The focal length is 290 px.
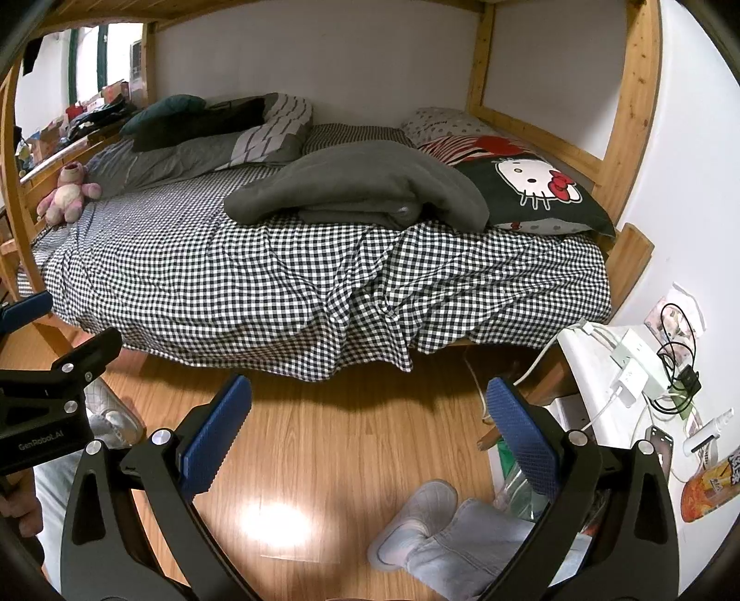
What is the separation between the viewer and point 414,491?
64.2cm

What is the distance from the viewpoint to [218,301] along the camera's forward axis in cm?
50.8

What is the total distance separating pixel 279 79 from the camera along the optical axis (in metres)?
1.206

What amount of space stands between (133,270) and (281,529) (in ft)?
2.464

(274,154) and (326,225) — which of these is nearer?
(326,225)

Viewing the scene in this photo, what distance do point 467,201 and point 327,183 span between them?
0.905 feet

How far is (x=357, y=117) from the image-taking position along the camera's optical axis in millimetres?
1419

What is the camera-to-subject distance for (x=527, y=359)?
3.125 feet

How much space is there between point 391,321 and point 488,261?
242mm

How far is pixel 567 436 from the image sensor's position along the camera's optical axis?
7.0 cm

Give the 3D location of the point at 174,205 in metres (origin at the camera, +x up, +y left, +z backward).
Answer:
(0.282, 0.590, -0.673)

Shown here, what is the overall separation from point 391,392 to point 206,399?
61.9 centimetres

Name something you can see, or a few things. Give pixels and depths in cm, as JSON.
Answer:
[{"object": "white side table", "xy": [601, 364], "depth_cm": 34.1}]

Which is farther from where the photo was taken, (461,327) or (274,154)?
(274,154)

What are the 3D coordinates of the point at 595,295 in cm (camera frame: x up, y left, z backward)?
(0.8, -56.0, -54.3)

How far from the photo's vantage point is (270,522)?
543mm

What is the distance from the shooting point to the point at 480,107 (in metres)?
1.234
